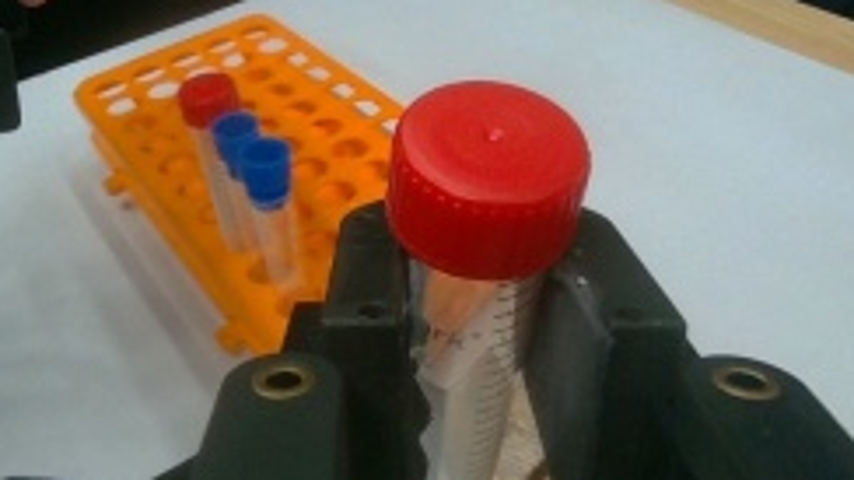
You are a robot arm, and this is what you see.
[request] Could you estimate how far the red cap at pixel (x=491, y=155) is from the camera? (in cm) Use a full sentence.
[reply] Relative to the camera, the red cap at pixel (x=491, y=155) sits at a depth of 6.5 cm.
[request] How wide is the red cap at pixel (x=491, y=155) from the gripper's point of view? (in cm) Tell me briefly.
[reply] The red cap at pixel (x=491, y=155) measures 1.6 cm across.
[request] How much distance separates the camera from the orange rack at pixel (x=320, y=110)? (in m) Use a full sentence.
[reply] From the viewpoint of this photo, the orange rack at pixel (x=320, y=110) is 0.378 m away.
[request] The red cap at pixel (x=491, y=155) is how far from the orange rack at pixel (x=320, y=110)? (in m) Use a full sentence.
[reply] Going straight from the orange rack at pixel (x=320, y=110) to the red cap at pixel (x=491, y=155) covers 0.320 m.
